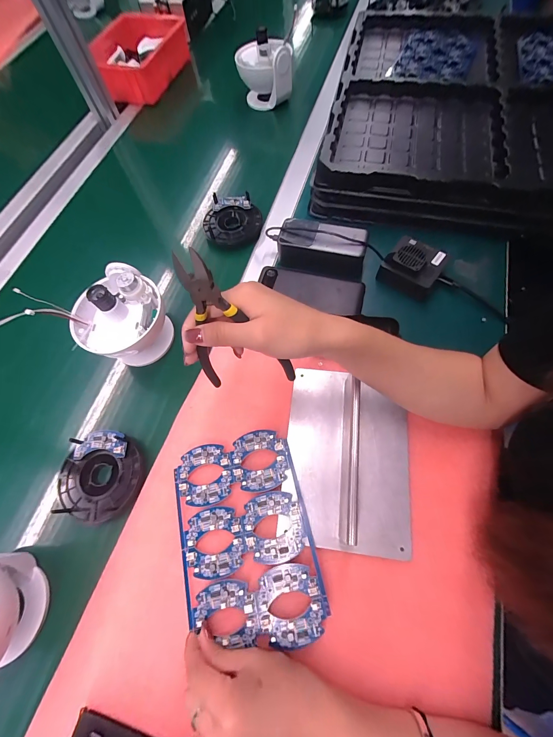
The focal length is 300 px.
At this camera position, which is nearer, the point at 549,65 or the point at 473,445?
the point at 473,445

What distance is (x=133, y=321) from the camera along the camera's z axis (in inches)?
15.05

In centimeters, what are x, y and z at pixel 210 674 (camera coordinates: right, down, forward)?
(-5.4, 25.2, 24.5)

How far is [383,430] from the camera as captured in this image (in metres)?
0.357

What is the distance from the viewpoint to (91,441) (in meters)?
0.368

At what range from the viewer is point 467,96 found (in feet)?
1.755

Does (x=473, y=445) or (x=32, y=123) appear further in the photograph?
(x=32, y=123)

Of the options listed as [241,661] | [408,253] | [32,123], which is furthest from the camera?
[32,123]

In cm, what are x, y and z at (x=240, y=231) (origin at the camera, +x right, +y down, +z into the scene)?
(-6.0, -22.6, 49.1)

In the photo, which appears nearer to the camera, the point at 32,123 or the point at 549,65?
the point at 549,65

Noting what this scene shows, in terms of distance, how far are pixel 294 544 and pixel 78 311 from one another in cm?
39.1

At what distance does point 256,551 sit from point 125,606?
150 mm

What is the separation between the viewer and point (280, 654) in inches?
10.54

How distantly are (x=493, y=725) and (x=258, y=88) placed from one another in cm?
99.5

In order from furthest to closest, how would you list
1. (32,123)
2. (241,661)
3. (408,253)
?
(32,123)
(408,253)
(241,661)

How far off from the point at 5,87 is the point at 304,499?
64.35 inches

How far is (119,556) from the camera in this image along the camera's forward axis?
32.6cm

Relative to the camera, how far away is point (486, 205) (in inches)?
17.40

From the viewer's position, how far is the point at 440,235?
1.578ft

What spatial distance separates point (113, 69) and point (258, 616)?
0.995 metres

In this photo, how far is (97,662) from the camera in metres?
0.294

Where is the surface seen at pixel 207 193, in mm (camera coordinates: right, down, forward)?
(-223, -567, 965)

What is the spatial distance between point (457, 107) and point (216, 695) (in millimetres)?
859
